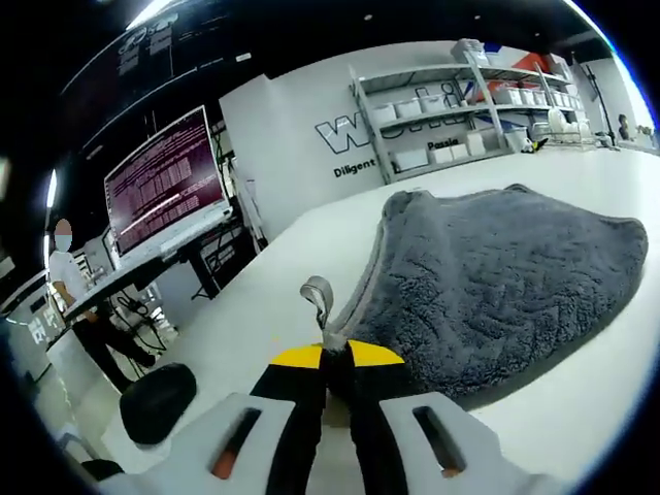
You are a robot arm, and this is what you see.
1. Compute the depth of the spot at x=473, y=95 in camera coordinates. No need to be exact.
210 centimeters.
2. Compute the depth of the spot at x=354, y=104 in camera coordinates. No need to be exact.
239 centimeters.
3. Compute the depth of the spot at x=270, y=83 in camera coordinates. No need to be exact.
226 centimeters.
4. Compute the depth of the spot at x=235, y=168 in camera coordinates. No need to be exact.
236 centimeters.
